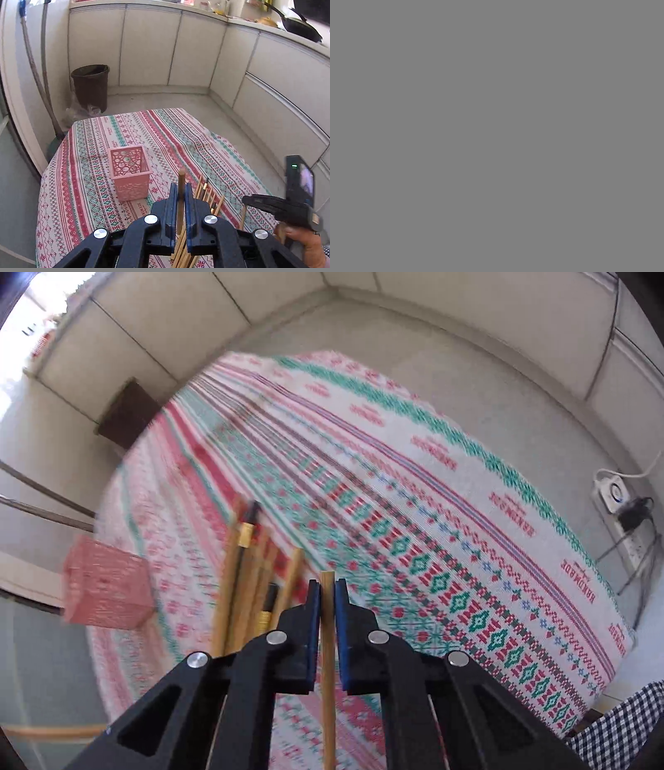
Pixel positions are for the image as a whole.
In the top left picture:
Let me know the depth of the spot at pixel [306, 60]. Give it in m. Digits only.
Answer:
0.510
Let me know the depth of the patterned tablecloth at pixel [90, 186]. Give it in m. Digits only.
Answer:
0.346
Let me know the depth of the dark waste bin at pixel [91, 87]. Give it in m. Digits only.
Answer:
0.875
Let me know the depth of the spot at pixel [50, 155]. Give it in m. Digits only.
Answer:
0.622
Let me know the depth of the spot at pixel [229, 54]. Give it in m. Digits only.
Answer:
1.104
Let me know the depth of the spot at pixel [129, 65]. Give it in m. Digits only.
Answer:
1.126
